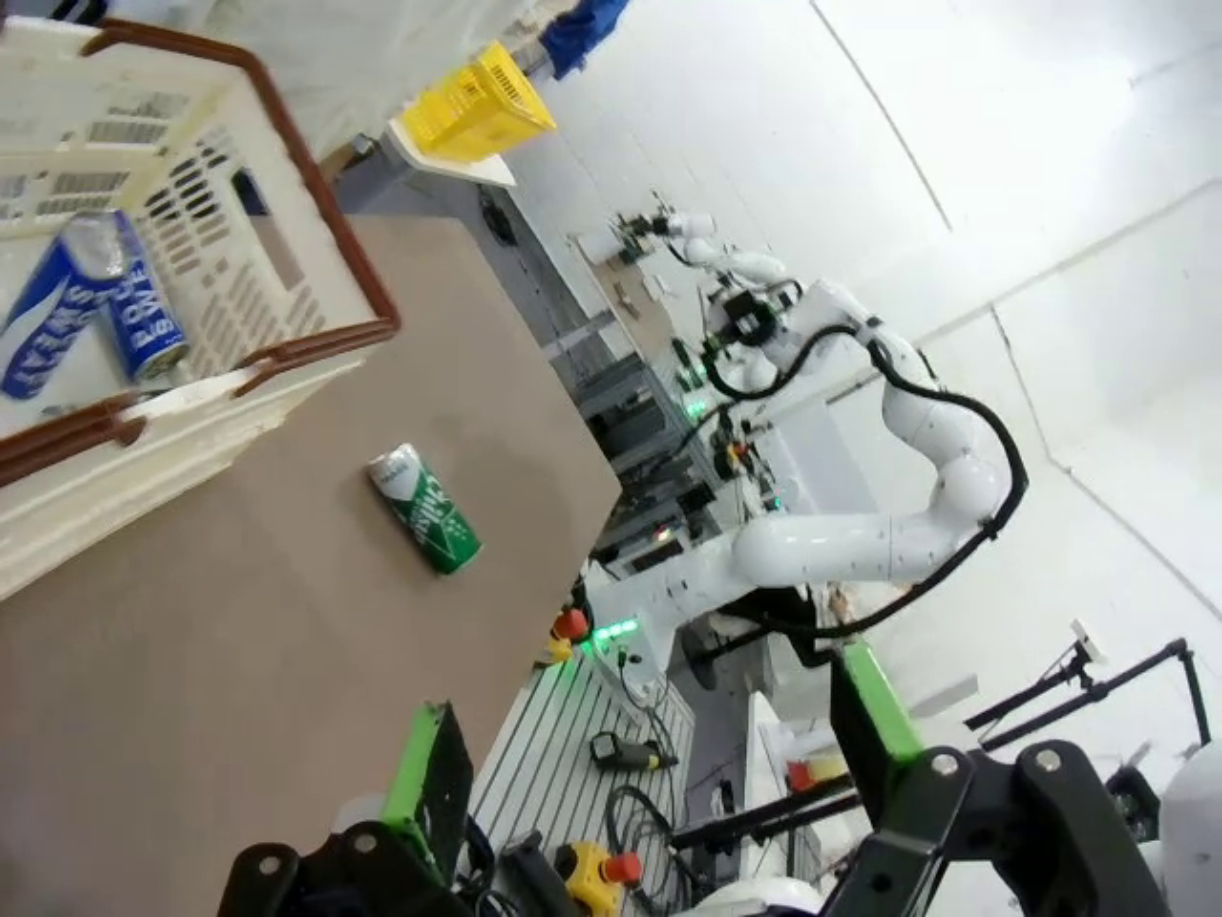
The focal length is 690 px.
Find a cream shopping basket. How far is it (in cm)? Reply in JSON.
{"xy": [251, 230], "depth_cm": 42.2}
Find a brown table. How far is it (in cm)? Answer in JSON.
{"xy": [231, 669], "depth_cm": 41.7}
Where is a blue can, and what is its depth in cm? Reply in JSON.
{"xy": [86, 295], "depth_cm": 29.7}
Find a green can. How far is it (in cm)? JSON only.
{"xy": [424, 509], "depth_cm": 65.2}
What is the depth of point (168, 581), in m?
0.40
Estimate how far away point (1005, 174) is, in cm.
360.5
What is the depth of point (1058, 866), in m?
0.07
